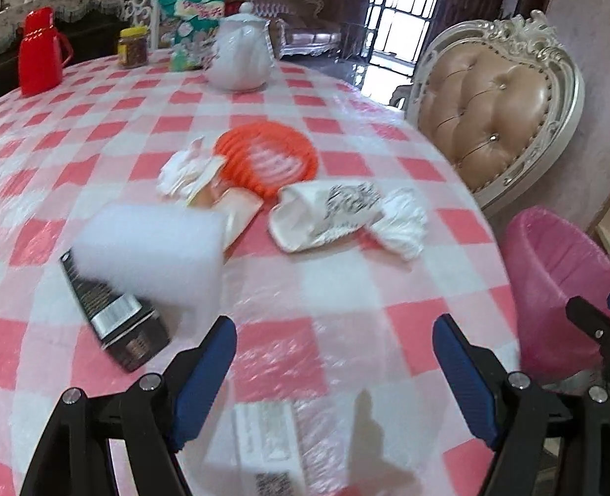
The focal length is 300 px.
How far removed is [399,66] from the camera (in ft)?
14.557

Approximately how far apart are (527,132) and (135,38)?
0.928 m

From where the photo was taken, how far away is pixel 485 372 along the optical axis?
7.2cm

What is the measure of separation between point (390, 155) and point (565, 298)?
0.290 metres

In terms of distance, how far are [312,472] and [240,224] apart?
0.587 feet

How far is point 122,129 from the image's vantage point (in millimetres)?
359

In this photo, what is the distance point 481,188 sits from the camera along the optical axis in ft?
1.955

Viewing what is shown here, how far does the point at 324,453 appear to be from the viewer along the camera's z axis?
0.140m

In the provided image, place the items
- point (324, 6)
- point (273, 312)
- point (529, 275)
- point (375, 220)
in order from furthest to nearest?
1. point (324, 6)
2. point (529, 275)
3. point (375, 220)
4. point (273, 312)

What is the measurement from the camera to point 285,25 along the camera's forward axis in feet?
10.590

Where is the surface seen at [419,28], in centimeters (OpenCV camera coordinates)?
(186.5, -377.7, 394.6)

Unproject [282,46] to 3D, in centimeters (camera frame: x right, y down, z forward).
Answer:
(-35.1, -255.2, 324.9)

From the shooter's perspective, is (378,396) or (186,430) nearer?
(186,430)

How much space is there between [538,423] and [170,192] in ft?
0.954

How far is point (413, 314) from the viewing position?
214 millimetres

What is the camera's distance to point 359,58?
15.317 feet

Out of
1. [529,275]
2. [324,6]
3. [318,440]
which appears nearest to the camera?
[318,440]

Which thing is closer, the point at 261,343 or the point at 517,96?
the point at 261,343

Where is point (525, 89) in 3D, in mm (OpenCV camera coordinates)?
(454, -336, 446)

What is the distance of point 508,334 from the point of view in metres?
0.208

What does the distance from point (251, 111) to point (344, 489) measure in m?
0.472

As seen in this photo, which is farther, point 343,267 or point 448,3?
point 448,3

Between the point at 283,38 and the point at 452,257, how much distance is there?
155.89 inches
